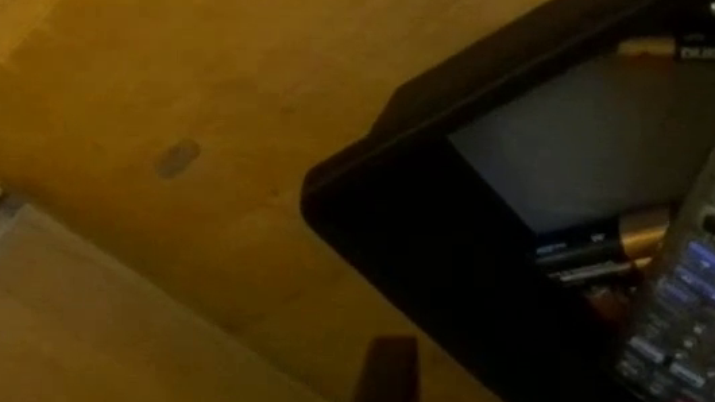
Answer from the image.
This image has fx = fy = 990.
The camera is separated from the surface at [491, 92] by 21 cm.
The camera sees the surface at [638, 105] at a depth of 24 cm.
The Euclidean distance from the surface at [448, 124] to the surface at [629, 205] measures 8 cm.
